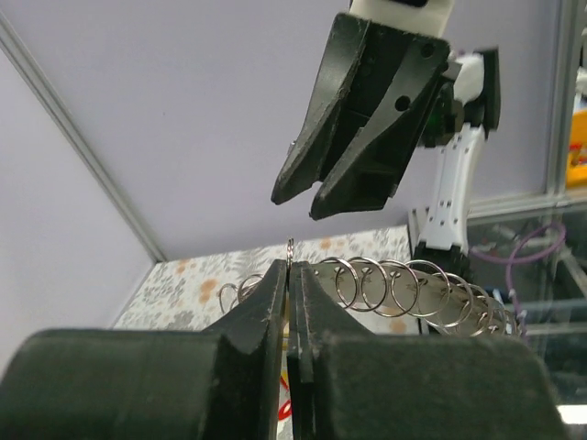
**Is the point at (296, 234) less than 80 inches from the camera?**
Yes.

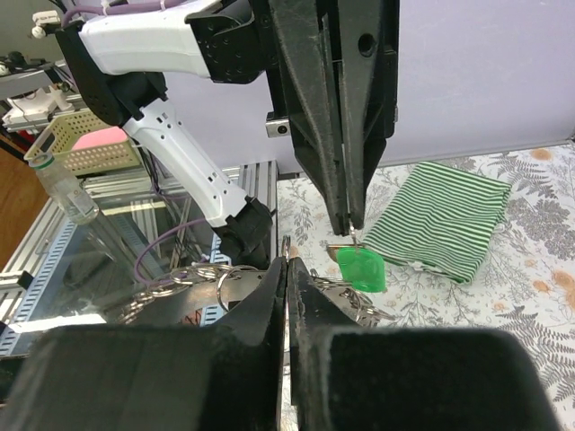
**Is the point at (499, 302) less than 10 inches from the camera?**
No.

